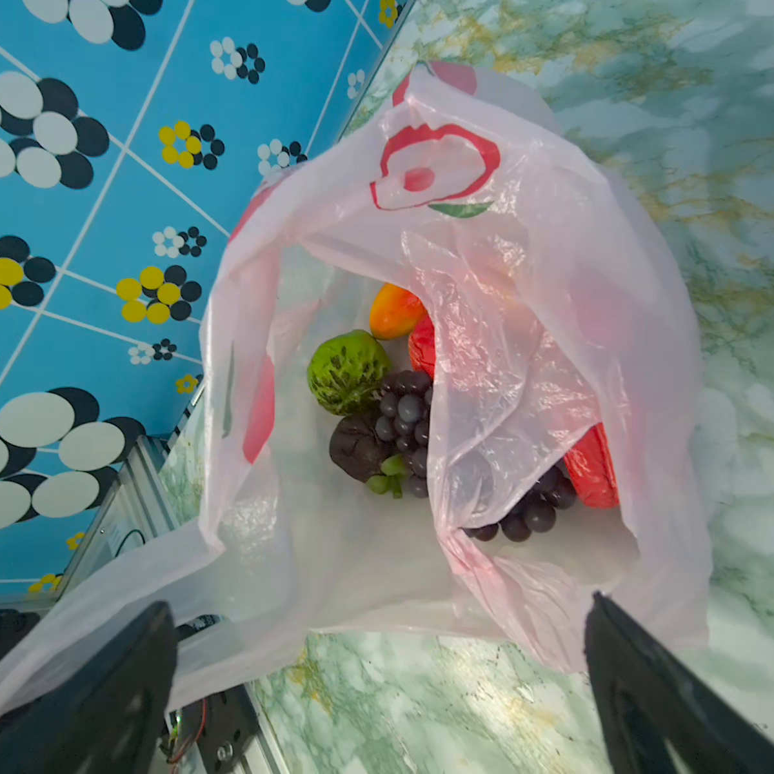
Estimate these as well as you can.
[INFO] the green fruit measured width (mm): 68
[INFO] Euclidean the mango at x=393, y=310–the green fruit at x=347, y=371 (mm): 62
